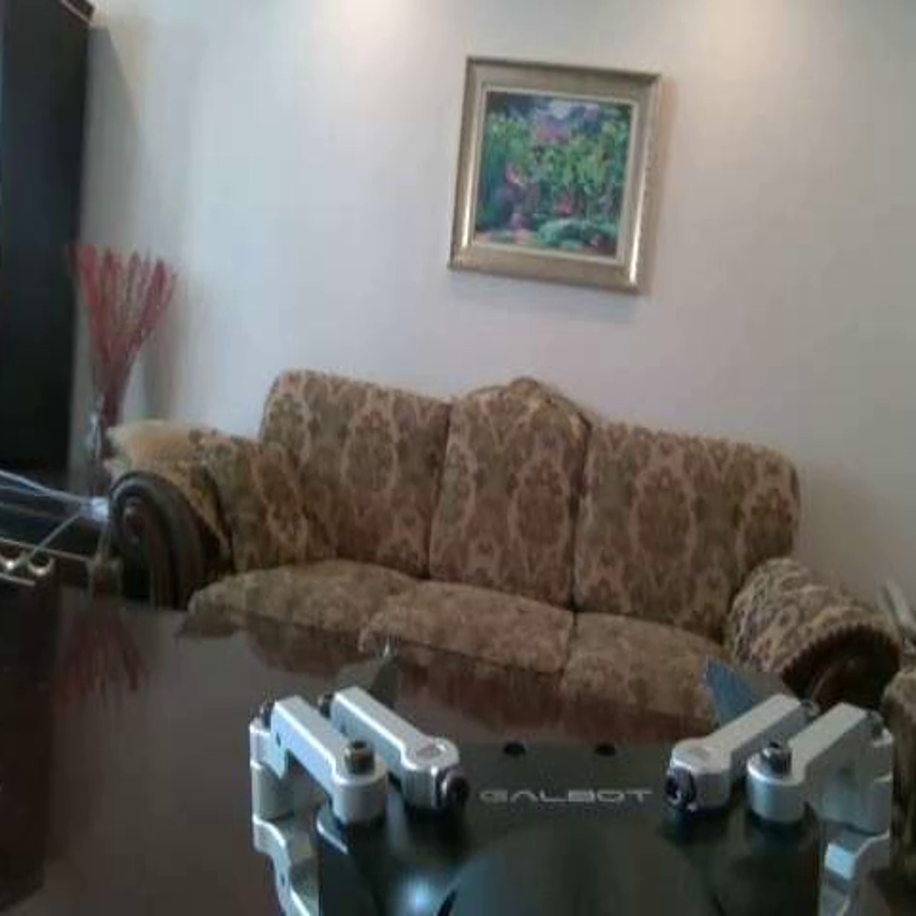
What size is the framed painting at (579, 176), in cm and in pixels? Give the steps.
True size ≈ 78.3 cm
Opposite edges: (459, 165), (649, 183)
Apparent size = √((649 − 459)² + (183 − 165)²) = 191 px
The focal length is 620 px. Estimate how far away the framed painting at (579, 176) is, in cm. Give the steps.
Distance = focal length × true size / apparent size = 620 × 78.3 / 191 = 254.2 cm
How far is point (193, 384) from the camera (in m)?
2.834
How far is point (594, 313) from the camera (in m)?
2.550
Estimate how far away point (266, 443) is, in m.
2.216
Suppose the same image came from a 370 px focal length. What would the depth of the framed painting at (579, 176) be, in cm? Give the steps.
Distance = focal length × true size / apparent size = 370 × 78.3 / 191 = 151.7 cm
